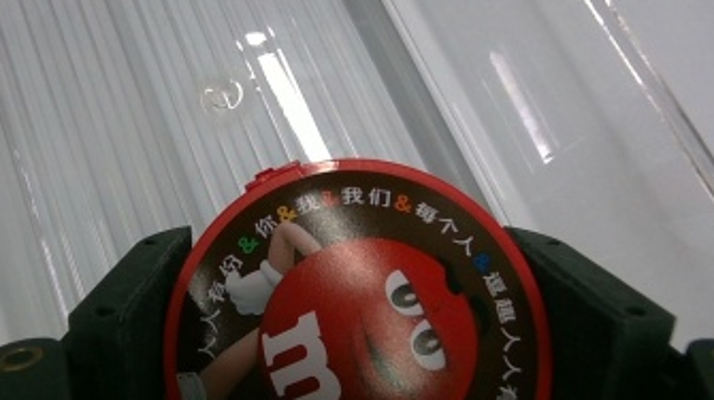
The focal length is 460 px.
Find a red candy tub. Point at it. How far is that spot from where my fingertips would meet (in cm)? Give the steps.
Where the fingertips would meet: at (342, 254), depth ≈ 11.2 cm
Red candy tub: at (357, 324), depth ≈ 6.6 cm
Ahead = object depth - fingertip depth = 6.6 - 11.2 = -4.6 cm
Right of the fingertips ≈ -0.2 cm
Down from the fingertips ≈ 0.7 cm
Straight-line distance = √(ahead² + right² + down²) = √((-4.6)² + (-0.2)² + 0.7²) = 4.7 cm
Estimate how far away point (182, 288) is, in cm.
7.1
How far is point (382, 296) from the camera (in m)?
0.067
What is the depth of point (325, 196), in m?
0.072
